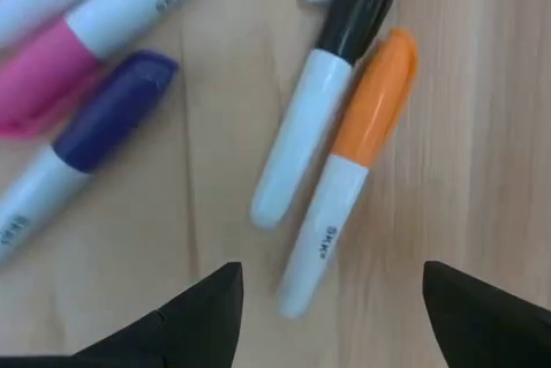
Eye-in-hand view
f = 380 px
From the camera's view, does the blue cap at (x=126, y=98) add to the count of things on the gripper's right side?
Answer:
no
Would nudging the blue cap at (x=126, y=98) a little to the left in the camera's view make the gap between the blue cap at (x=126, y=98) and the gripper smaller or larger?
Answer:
larger
